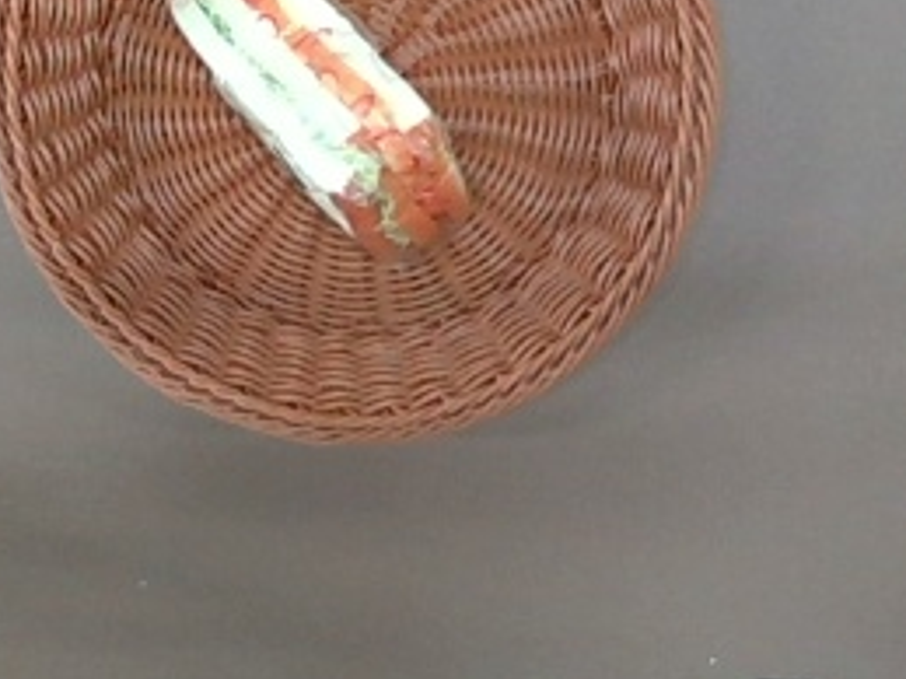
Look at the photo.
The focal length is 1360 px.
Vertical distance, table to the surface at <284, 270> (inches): 0.6
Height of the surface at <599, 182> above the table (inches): 0.8
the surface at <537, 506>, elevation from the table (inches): 0.0
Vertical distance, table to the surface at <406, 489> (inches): 0.0
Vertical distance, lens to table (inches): 23.5
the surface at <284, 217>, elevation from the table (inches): 0.6
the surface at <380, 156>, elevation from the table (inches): 5.0
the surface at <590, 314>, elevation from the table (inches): 2.0
